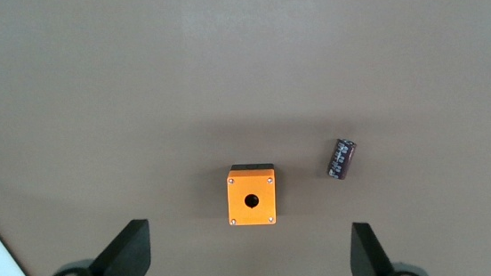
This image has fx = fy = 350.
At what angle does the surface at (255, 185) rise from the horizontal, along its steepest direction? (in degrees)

3

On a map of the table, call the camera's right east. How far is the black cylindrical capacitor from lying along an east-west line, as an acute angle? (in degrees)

74

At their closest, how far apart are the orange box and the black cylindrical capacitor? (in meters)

0.09

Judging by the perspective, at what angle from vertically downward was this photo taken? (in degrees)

14

